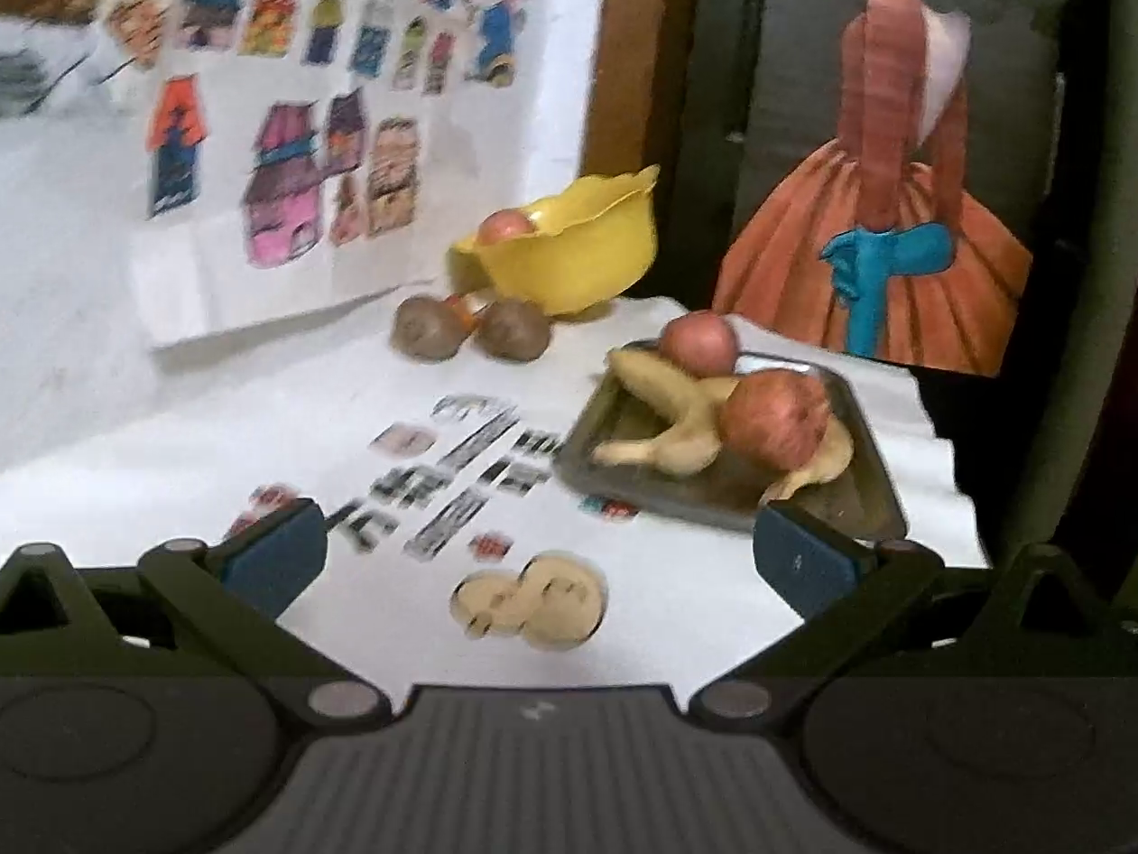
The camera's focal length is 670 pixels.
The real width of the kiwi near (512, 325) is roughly 58 mm.
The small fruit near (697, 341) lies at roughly 519 mm from the camera.
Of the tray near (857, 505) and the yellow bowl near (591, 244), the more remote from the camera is the yellow bowl.
